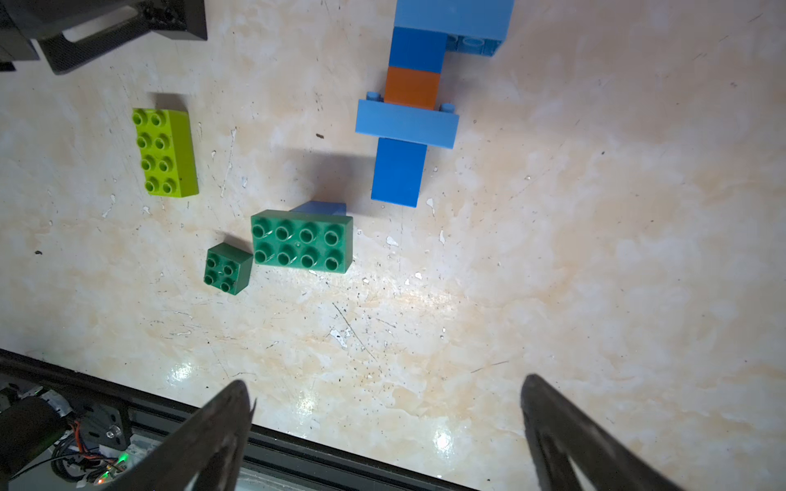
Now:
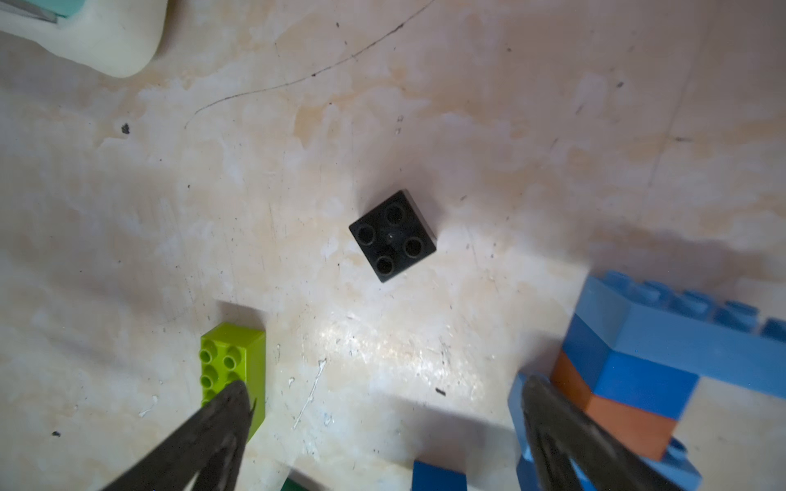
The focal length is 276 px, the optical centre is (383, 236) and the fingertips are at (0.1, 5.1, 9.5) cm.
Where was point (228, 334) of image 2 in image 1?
[156, 108]
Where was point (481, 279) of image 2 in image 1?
[335, 29]
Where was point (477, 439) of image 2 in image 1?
[348, 171]
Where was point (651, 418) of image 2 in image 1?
[425, 76]
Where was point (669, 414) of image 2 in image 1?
[434, 69]
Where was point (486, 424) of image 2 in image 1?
[353, 157]
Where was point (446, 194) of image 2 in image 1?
out of view
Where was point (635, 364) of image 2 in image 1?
[410, 34]
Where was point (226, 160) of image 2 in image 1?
out of view
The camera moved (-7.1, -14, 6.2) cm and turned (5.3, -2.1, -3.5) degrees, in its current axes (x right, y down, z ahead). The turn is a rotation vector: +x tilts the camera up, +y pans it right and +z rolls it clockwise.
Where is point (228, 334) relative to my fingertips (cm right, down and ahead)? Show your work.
Same point in image 1: (156, 108)
Lens distortion: small, but non-square pixels can throw off triangulation
Depth by eye ≈ 17.2 cm
Right of the camera ≈ -9.7 cm
Down from the camera ≈ 5.8 cm
From the fingertips = (right, down, depth) − fingertips = (-9.7, 5.8, 17.2) − (0.1, 5.1, 9.5) = (-9.8, 0.7, 7.7) cm
Between the fingers? no
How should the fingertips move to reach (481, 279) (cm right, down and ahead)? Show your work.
Same point in image 1: (335, 29)
Lens distortion: small, but non-square pixels can throw off triangulation
Depth by eye ≈ 14.6 cm
Right of the camera ≈ 5.2 cm
Down from the camera ≈ 2.1 cm
From the fingertips = (right, down, depth) − fingertips = (5.2, 2.1, 14.6) − (0.1, 5.1, 9.5) = (5.1, -3.0, 5.1) cm
Between the fingers? no
